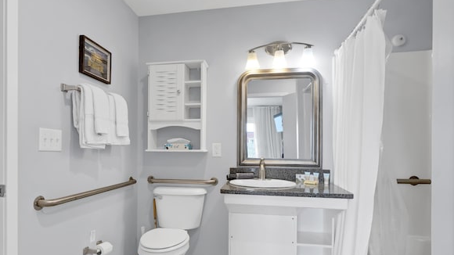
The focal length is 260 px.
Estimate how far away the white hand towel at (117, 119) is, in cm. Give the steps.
Edge pixels: (118, 94), (119, 145)
True span ~ 37.3 cm
Span in pixels = sqrt((119 - 118)**2 + (145 - 94)**2) = 51 px
Distance = focal length * true span / span in pixels = 260 * 37.3 / 51 = 190.2 cm
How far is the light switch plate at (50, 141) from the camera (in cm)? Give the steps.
Edge pixels: (49, 128), (49, 151)
True span ~ 13.2 cm
Span in pixels = 151 - 128 = 23 px
Distance = focal length * true span / span in pixels = 260 * 13.2 / 23 = 149.2 cm
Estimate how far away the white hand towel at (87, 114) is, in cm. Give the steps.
Edge pixels: (77, 91), (94, 149)
True span ~ 38.7 cm
Span in pixels = sqrt((94 - 77)**2 + (149 - 91)**2) = 60 px
Distance = focal length * true span / span in pixels = 260 * 38.7 / 60 = 167.7 cm
